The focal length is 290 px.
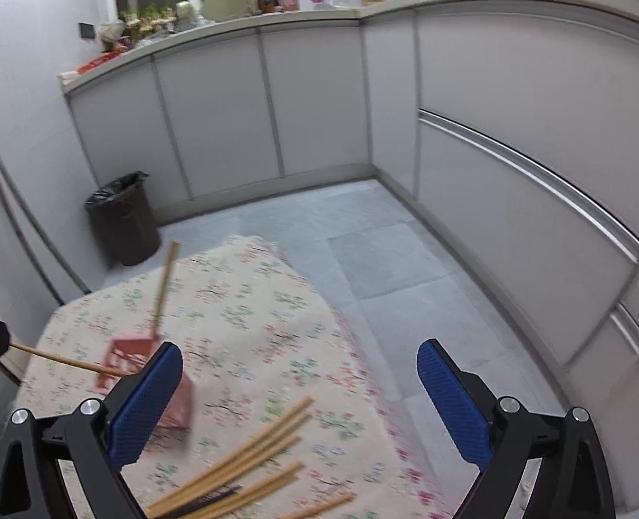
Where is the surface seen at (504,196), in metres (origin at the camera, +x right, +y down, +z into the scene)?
(0.422, -0.142, 0.558)

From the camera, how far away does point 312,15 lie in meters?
0.811

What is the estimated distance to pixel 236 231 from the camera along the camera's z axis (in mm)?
1096

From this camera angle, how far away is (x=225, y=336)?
0.373m

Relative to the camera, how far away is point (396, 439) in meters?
0.258

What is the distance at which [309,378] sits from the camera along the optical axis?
330mm

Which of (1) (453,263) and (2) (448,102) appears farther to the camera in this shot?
(1) (453,263)

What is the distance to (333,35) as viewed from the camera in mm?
887

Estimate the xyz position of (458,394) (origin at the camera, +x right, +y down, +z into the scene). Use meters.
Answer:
(0.045, 0.043, 0.079)

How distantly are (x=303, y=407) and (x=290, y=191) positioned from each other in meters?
1.089

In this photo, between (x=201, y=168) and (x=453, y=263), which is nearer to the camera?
(x=453, y=263)

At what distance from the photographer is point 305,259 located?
924 mm

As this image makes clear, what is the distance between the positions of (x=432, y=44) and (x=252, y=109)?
70.1 centimetres

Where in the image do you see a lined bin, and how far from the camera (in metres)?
(123, 218), 0.862 metres

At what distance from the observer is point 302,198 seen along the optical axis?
1242 millimetres

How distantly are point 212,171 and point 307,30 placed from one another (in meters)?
0.694

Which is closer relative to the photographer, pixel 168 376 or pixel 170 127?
pixel 168 376

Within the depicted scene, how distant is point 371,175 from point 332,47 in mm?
623
